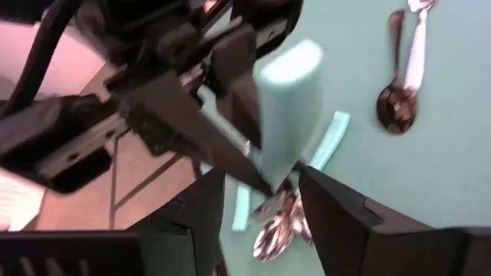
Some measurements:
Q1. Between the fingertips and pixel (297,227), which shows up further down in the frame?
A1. pixel (297,227)

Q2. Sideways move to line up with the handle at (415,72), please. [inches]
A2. right by 6.8

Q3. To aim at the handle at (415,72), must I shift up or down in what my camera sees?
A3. up

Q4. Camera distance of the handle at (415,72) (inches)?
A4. 10.4

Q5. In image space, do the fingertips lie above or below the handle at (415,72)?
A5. below

